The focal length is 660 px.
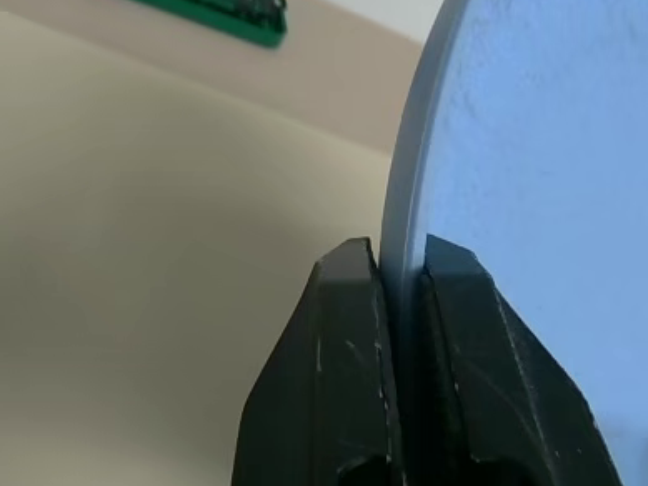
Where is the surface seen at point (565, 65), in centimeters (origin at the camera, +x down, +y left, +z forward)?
(-3.6, -4.9, 13.2)

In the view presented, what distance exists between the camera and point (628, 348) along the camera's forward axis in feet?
0.479

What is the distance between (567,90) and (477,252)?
42 mm

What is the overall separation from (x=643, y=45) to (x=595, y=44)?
1.9 cm

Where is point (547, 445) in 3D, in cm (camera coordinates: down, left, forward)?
(1.9, -2.1, 6.3)

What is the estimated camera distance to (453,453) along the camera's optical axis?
6.4 cm

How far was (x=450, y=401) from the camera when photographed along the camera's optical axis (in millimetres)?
66

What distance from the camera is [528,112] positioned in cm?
12.6

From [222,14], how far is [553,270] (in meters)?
0.399

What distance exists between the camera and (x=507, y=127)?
12.3 cm

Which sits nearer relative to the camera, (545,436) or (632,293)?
(545,436)

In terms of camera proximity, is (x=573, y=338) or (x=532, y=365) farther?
(x=573, y=338)

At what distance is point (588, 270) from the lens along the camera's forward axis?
0.138 m

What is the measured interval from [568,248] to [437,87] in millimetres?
63

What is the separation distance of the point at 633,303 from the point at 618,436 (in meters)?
0.029

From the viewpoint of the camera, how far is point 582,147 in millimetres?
136

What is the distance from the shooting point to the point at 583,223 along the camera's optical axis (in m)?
0.136

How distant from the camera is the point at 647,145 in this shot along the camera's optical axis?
0.149 meters

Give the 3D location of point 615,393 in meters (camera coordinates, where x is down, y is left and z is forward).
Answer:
(0.033, -0.063, 0.143)
